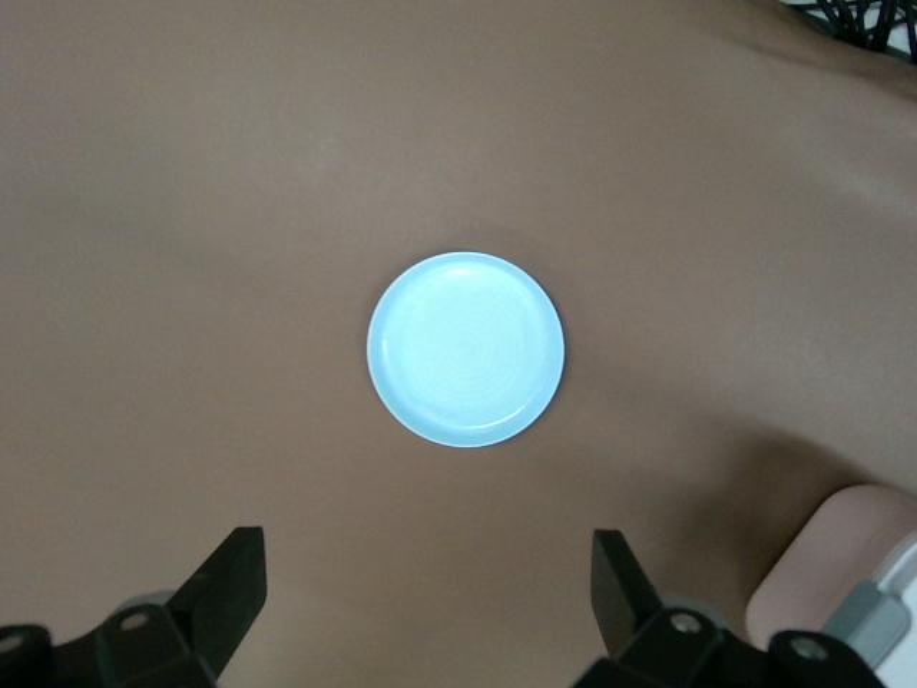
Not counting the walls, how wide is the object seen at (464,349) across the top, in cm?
Approximately 17 cm.
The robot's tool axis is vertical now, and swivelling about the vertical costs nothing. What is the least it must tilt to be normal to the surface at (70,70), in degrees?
Approximately 0°.
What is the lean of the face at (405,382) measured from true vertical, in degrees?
Approximately 84°.
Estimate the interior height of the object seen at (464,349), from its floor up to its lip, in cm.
Approximately 1 cm.
